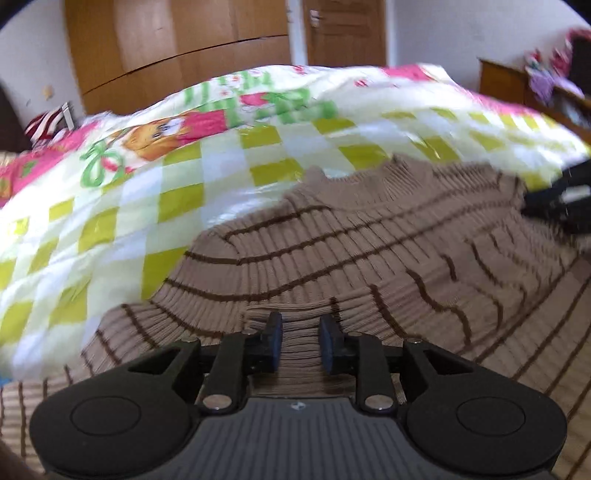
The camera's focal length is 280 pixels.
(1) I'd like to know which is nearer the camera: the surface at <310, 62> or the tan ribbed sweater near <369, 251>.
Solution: tan ribbed sweater near <369, 251>
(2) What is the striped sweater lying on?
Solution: The sweater is lying on a yellow and white checked sheet.
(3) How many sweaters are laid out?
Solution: One sweater
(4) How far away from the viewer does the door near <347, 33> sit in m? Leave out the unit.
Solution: 2.01
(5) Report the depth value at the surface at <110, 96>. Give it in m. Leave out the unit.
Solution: 1.42
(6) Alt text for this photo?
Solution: A tan sweater with dark brown stripes lies spread out in a room, with a black gripper in the foreground.
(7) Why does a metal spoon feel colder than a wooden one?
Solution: Metal conducts heat away from your hand faster than wood does.
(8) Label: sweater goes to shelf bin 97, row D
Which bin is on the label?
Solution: The label says shelf bin 97.
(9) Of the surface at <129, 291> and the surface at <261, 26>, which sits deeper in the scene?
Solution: surface at <261, 26>
